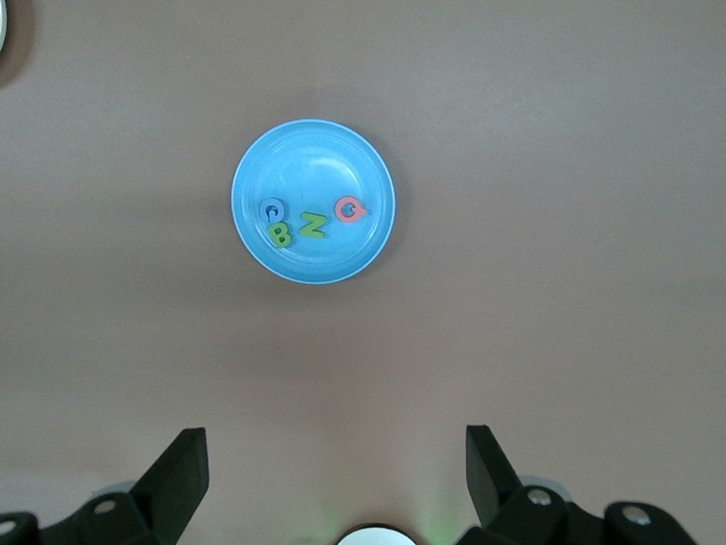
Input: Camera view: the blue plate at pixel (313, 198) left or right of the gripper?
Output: Left
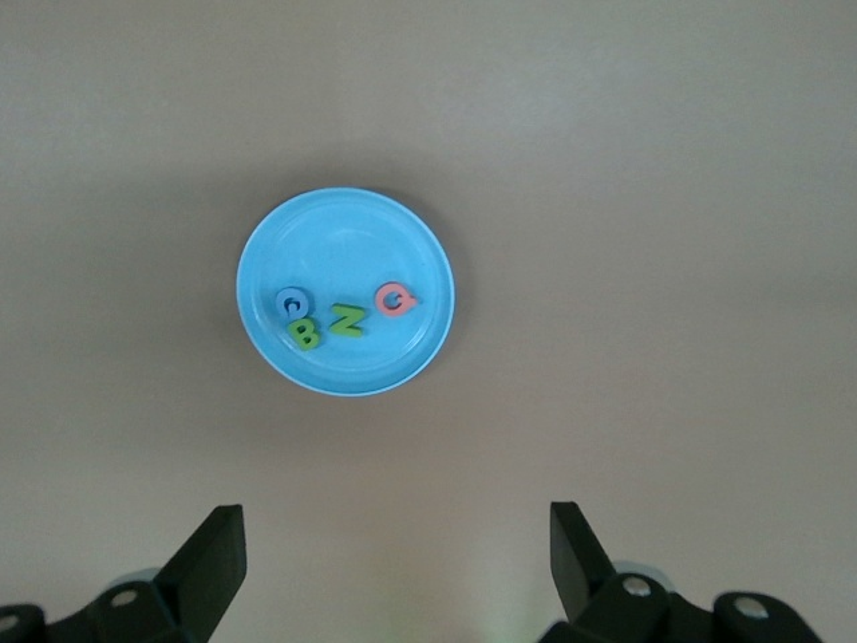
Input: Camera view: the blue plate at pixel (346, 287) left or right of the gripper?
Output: Left
